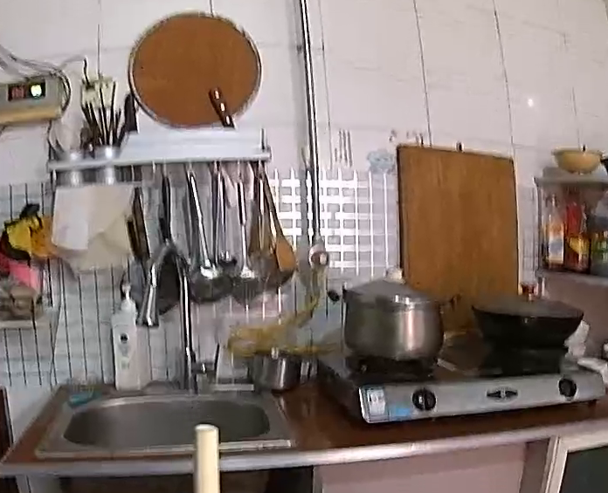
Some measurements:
Prompt: quick q: pixel (9,90) under 0.9m from the cam?
A: No B: Yes
Response: A

Prompt: Give me the range from the camera to pixel (237,175).
A: 0.43m B: 0.64m C: 1.47m D: 0.97m
Response: C

Prompt: Let me know whether pixel (355,397) is farther from the camera than 2m.
A: Yes B: No
Response: B

Prompt: From the camera's point of view, how much farther is pixel (269,147) than pixel (272,437)?
A: 0.83m B: 1.35m C: 0.51m D: 2.19m
Response: C

Prompt: Depth of pixel (209,17) from the viewer?
A: 0.17m B: 1.48m C: 0.72m D: 0.35m
Response: B

Prompt: what is distance of pixel (330,433) to the camera
A: 0.58m B: 1.06m C: 0.32m
Response: B

Prompt: Compute the norm of the vector from pixel (9,90) to pixel (355,397).
A: 0.60m B: 1.76m C: 1.23m D: 0.85m
Response: C

